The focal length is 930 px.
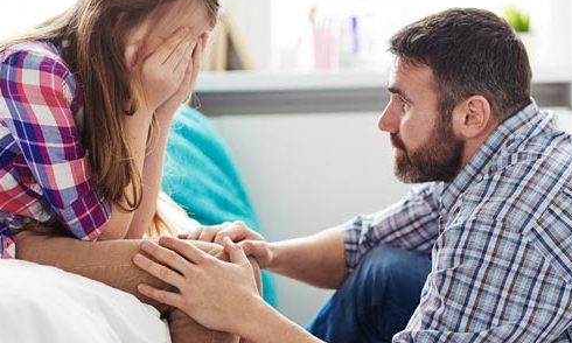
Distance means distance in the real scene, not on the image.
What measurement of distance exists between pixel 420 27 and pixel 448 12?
0.15 feet

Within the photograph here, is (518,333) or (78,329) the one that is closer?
(78,329)

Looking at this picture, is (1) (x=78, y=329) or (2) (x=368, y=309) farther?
(2) (x=368, y=309)

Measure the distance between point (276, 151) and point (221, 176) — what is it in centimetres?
26

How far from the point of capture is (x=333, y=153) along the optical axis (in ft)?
7.63

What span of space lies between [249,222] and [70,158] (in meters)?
0.83

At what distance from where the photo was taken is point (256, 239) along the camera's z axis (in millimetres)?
1571

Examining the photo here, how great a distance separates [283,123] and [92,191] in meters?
1.06

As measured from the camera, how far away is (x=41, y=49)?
1.32m

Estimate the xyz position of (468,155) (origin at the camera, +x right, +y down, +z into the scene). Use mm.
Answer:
(275, -24, 1397)

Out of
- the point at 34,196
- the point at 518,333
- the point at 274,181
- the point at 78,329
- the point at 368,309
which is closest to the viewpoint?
the point at 78,329

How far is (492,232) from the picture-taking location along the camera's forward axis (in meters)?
1.19

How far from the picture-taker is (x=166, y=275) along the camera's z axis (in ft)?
4.00

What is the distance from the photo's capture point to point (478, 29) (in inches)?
53.5

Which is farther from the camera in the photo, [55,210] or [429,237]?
[429,237]

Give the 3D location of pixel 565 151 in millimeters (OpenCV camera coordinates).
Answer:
(389, -28, 1292)

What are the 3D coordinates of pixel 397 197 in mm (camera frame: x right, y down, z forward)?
(279, 66, 2325)

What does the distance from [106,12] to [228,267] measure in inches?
16.2

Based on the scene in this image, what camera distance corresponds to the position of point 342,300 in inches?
64.8

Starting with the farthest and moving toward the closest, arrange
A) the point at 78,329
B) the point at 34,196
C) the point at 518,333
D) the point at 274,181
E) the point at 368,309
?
the point at 274,181
the point at 368,309
the point at 34,196
the point at 518,333
the point at 78,329

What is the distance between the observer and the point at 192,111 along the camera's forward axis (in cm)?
217

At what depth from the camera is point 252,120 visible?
2335 millimetres

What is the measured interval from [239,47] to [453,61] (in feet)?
3.96
